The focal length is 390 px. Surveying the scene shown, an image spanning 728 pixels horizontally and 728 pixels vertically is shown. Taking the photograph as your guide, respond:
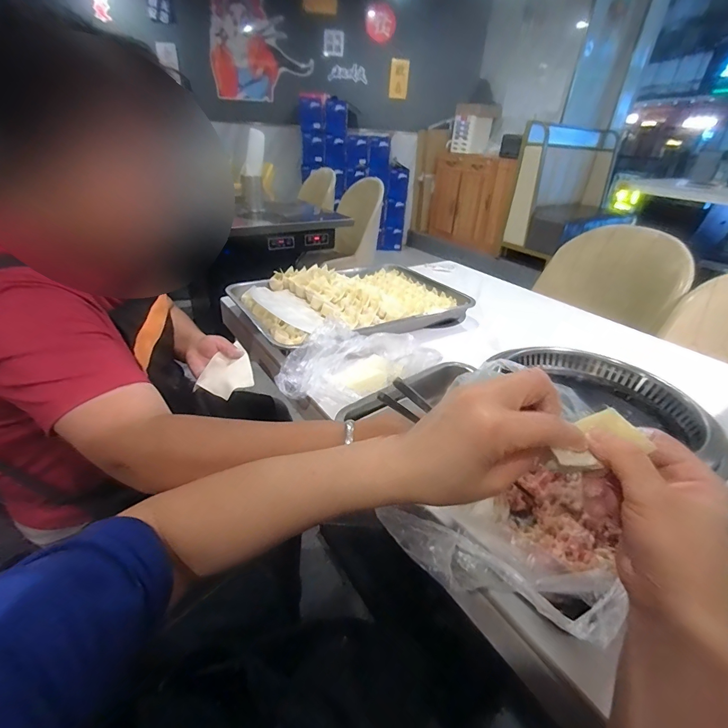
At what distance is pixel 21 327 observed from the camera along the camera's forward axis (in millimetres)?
391

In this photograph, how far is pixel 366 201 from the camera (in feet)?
7.384

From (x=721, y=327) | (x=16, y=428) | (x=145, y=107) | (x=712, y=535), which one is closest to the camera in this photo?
(x=712, y=535)

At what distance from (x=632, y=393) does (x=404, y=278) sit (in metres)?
0.585

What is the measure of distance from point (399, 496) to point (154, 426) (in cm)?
25.8

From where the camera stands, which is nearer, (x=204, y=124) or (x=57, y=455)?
(x=57, y=455)

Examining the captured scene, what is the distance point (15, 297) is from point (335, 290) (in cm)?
56.3

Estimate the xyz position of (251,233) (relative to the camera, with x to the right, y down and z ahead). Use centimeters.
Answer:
(-45.3, -52.5, 155.3)

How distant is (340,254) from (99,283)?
54.98 inches

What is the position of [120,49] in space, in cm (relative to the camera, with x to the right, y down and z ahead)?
(-36.3, -47.0, 57.7)

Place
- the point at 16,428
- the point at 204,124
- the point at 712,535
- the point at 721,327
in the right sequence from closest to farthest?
the point at 712,535
the point at 16,428
the point at 204,124
the point at 721,327

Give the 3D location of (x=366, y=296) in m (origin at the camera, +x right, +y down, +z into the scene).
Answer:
(0.005, -0.144, 0.826)

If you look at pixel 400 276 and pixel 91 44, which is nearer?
pixel 91 44

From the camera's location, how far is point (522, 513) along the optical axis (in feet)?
1.470

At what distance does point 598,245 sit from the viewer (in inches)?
51.85

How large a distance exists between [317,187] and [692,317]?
197.5 cm

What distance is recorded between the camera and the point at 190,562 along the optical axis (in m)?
0.267

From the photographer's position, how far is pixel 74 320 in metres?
0.416

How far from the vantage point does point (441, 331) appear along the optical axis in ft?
2.763

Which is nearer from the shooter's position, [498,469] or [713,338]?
[498,469]

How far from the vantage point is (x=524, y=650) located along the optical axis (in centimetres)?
34.5

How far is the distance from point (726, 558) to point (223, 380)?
1.904 ft

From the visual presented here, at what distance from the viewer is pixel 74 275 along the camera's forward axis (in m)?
0.799
